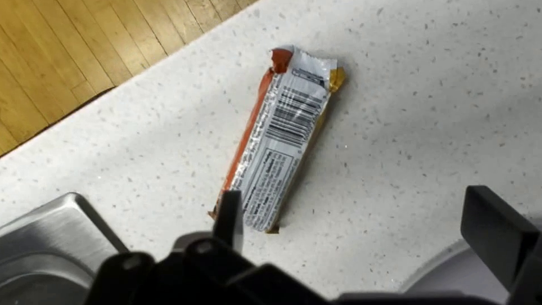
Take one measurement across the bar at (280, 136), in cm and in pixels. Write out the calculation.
Physical size ≈ 11.3 cm
Edge pixels: (248, 226), (311, 54)
Size in the image = √((311 - 248)² + (226 - 54)²) = 183 px
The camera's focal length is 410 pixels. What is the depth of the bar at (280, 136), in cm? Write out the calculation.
Depth = focal length × physical size / size in the image = 410 × 11.3 / 183 = 25.3 cm
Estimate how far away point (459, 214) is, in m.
0.280
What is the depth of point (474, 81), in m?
0.251
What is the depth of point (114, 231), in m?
0.295
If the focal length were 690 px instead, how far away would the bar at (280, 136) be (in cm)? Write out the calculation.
Depth = focal length × physical size / size in the image = 690 × 11.3 / 183 = 42.6 cm
